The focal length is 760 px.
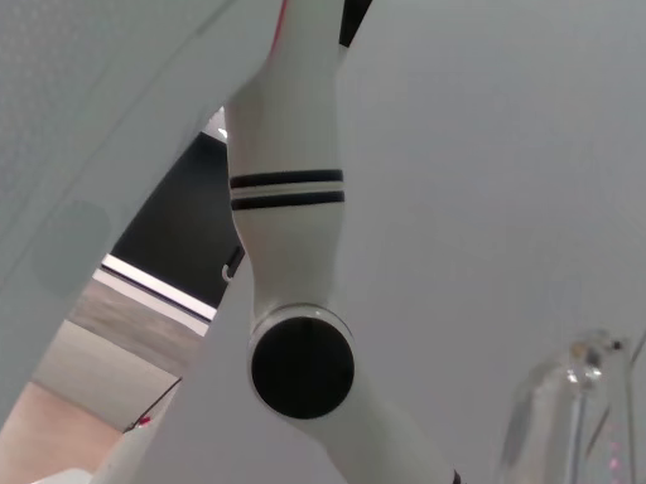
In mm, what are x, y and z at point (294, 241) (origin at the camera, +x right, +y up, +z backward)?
(-15, 0, -403)

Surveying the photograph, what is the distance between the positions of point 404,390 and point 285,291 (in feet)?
1.242

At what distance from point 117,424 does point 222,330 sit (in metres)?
3.380

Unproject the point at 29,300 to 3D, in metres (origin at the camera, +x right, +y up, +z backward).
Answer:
(-0.101, -0.020, -0.266)

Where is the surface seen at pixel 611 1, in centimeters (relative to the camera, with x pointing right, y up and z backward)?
(28.8, 24.0, -77.1)

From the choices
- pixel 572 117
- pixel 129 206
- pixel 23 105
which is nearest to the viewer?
pixel 23 105

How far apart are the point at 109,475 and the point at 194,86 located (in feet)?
6.593

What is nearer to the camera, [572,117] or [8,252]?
[8,252]

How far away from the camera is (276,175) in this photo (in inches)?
15.75

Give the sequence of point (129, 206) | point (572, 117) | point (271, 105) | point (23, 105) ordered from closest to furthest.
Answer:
point (23, 105) → point (129, 206) → point (271, 105) → point (572, 117)

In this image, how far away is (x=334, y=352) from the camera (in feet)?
1.330

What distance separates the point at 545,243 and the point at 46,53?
615 mm

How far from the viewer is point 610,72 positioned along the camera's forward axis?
2.497 feet

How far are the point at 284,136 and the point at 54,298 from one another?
160 millimetres

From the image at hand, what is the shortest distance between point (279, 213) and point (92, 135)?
0.160m

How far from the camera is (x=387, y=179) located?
0.786m

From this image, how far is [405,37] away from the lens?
0.803 metres

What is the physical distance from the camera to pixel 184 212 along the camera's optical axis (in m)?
4.794

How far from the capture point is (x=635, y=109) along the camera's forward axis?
75.2cm

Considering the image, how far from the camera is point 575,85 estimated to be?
76.6 centimetres

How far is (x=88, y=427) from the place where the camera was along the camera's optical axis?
12.138 ft

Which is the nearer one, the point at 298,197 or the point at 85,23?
the point at 85,23

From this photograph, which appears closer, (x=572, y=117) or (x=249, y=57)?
(x=249, y=57)
